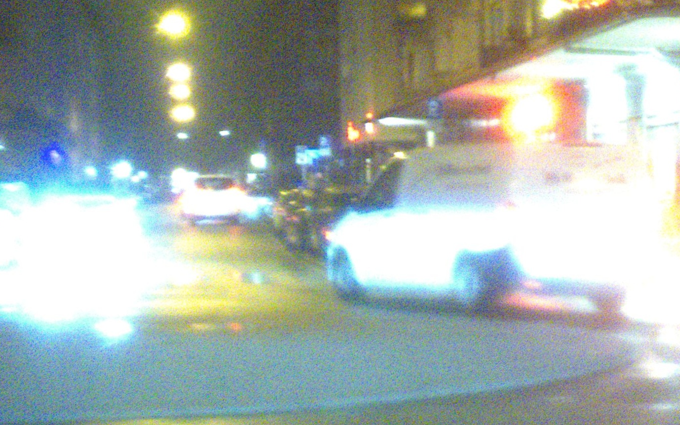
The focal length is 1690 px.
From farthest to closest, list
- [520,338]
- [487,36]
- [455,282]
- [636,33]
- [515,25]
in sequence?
[487,36], [515,25], [636,33], [455,282], [520,338]

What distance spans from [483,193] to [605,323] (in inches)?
74.4

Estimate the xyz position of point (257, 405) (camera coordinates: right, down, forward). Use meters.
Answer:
(-0.51, 1.18, 10.43)

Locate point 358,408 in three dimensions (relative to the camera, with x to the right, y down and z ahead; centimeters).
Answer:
(11, 119, 1036)

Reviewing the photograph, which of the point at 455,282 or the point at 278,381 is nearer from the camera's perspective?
the point at 278,381

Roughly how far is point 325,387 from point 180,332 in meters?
3.70

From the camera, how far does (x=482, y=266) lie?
1750cm

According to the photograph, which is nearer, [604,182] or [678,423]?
[678,423]

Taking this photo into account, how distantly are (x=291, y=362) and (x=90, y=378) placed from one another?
1.53 meters

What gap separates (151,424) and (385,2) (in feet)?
207

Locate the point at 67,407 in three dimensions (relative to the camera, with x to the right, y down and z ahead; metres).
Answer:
(-1.69, 1.20, 10.51)

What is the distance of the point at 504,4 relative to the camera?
138ft

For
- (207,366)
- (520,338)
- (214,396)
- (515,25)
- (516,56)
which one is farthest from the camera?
(515,25)

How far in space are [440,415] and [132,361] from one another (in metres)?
3.22

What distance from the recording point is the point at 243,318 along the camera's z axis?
55.0 ft

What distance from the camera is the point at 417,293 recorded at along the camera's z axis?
764 inches

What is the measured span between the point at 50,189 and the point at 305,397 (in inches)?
739

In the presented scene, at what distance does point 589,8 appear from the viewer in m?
29.7

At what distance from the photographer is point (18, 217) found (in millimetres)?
28757

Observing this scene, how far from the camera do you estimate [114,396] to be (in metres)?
11.0

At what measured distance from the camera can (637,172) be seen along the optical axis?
1733 cm

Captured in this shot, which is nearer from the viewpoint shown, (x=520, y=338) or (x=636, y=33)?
(x=520, y=338)

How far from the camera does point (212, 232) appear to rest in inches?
2623
